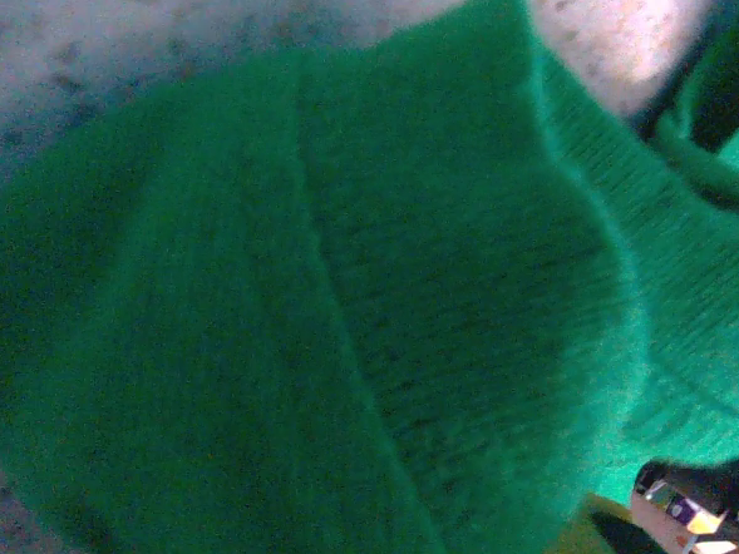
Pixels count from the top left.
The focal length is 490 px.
(1) Which of the two, pixel 433,465 or pixel 738,518, is further from the camera?
Solution: Pixel 738,518 is further away.
(2) Compare the depth of pixel 400,448 and pixel 717,369; which is closer to the camera?
Solution: The closer one is pixel 400,448.
(3) More than 0.9 inches between the camera and pixel 290,484? (yes/no)
Solution: Yes
(4) how far away is pixel 515,475 from the camera in this shot
(in inches)
Solution: Somewhere near 2.2 inches.
(5) Camera distance of pixel 223,473? (in inches)
Solution: Roughly 2.2 inches from the viewpoint.
